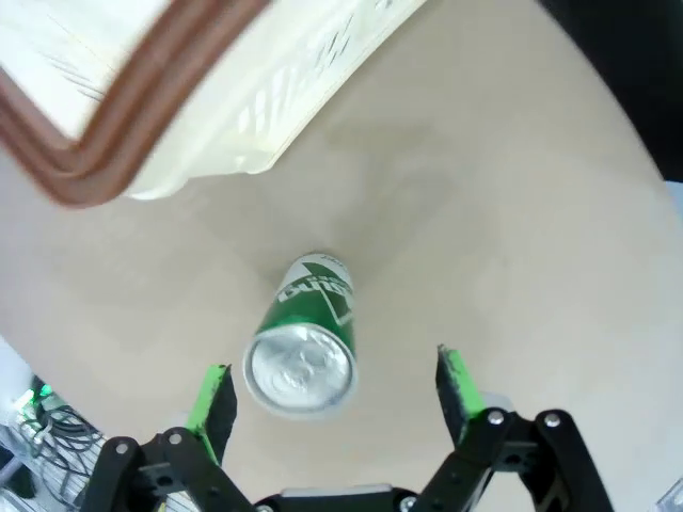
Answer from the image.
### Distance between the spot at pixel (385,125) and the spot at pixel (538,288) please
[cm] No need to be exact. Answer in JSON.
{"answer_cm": 19}

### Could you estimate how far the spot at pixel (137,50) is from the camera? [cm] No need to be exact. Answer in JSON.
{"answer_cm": 7}

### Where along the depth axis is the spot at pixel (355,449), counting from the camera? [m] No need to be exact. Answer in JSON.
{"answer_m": 0.35}

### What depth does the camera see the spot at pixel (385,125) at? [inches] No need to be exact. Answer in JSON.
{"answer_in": 11}

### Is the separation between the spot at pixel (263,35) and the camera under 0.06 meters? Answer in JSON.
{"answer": false}

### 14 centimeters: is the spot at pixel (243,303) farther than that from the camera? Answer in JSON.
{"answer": true}

